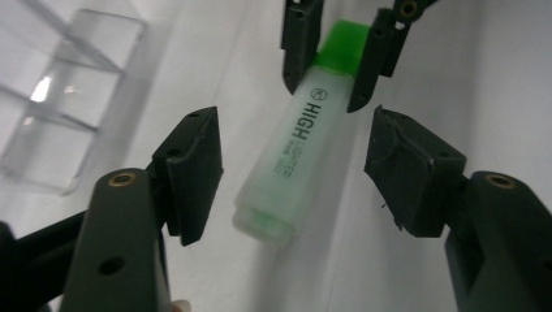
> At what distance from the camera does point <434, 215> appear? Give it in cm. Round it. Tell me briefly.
From where the picture was taken, point <434, 215> is about 8 cm away.
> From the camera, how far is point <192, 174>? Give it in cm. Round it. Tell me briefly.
Looking through the camera, point <192, 174> is about 8 cm away.
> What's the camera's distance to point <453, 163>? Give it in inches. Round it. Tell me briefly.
Point <453, 163> has a depth from the camera of 3 in.
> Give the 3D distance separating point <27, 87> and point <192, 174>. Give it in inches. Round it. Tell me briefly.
The direct distance between point <27, 87> and point <192, 174> works out to 7 in.
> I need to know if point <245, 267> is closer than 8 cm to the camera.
no
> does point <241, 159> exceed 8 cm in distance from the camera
yes
